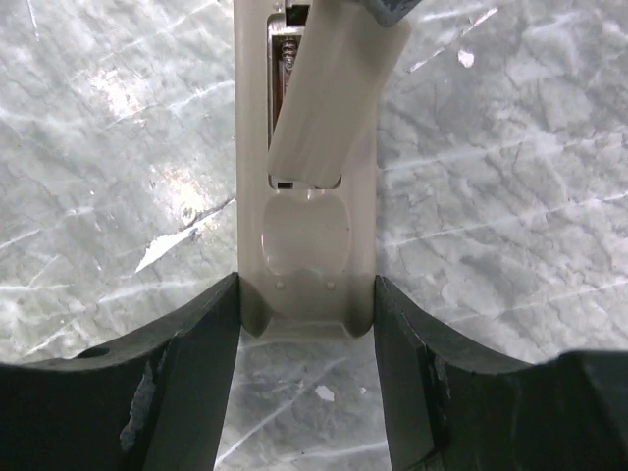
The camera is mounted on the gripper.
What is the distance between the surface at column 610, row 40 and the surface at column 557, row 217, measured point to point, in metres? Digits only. 0.070
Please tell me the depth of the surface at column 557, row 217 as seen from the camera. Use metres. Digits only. 0.151
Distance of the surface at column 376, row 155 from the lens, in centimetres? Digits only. 13.9
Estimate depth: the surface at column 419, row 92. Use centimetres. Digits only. 14.7
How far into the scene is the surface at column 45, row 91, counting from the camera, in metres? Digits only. 0.150
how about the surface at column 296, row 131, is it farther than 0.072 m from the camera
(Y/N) Y
